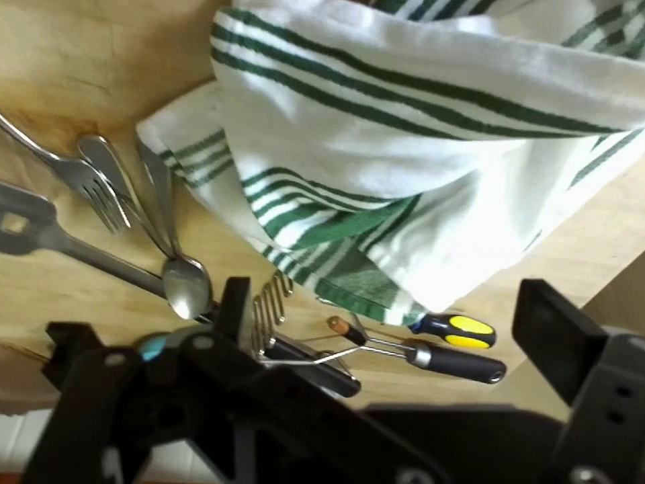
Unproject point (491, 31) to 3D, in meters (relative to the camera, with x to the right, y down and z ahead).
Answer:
(0.086, -0.107, 0.259)

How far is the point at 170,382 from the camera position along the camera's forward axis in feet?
0.355

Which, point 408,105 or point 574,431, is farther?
point 408,105

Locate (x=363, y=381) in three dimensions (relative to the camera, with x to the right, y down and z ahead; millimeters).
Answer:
(49, 168, 596)

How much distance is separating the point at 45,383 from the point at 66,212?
0.318 meters

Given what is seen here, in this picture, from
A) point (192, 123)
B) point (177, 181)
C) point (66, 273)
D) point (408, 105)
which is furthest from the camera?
point (66, 273)

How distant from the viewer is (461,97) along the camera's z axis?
23.6 centimetres

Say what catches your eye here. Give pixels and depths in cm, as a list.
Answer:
- yellow-black handle [465,331]: 49.4 cm
- masher [453,364]: 52.4 cm
- spoon [187,285]: 41.7 cm
- towel [392,148]: 26.0 cm

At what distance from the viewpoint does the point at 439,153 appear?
26.3cm

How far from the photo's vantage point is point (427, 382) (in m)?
0.602

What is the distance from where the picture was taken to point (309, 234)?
0.343m

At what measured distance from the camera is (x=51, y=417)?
8.7 cm

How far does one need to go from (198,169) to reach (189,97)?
49 mm

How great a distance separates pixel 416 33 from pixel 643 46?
11.8 centimetres

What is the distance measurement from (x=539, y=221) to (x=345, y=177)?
13.0 centimetres

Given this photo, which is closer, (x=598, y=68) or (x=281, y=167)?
(x=598, y=68)

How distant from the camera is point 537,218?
325 mm

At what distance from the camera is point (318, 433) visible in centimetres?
8.0
